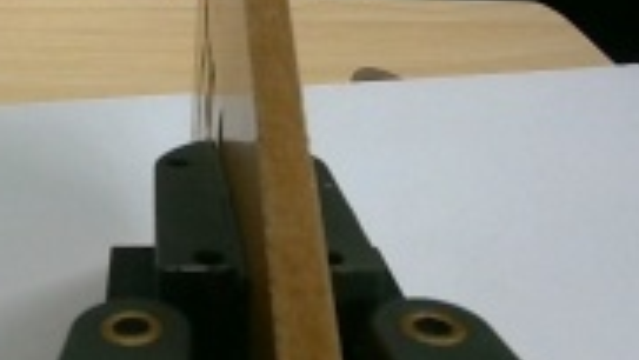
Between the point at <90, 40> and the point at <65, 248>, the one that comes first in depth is the point at <65, 248>.
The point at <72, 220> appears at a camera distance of 21.6 cm.
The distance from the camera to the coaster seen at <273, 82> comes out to 7.8 cm.
